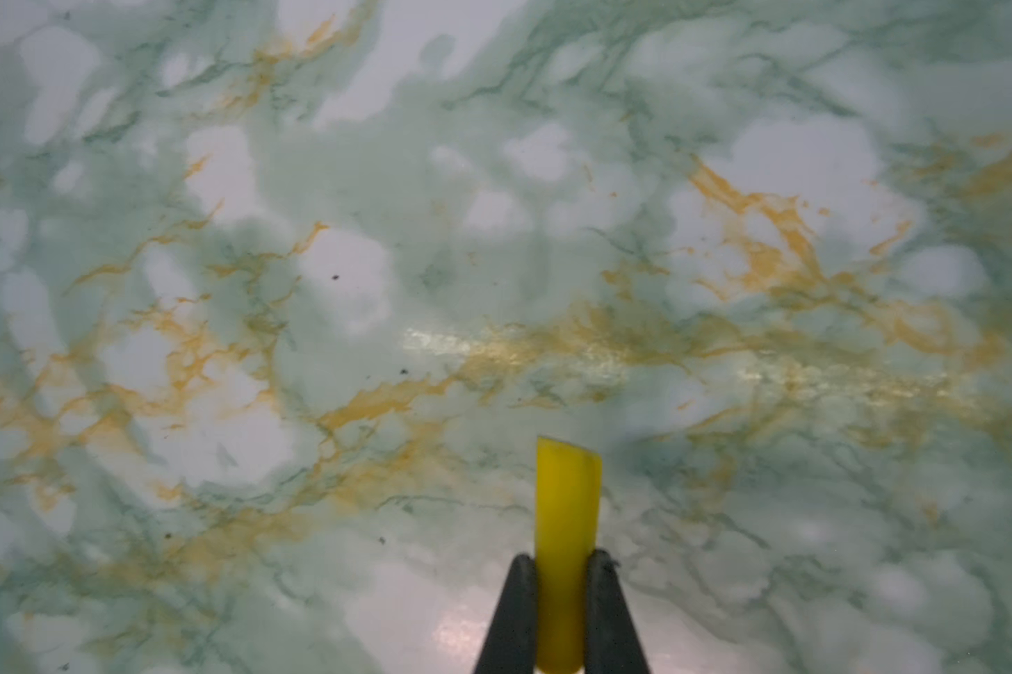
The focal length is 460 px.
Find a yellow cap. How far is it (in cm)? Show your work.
Location: (553, 535)
Opposite edges: (534, 556), (588, 558)
Size in pixels = sqrt((588 - 534)^2 + (558 - 556)^2) = 54 px
Physical size: about 1.0 cm
Distance from the camera = focal length * physical size / size in pixels = 460 * 1.0 / 54 = 8.5 cm
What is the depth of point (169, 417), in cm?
15.7
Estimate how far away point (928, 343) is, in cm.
9.9
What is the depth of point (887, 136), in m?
0.10
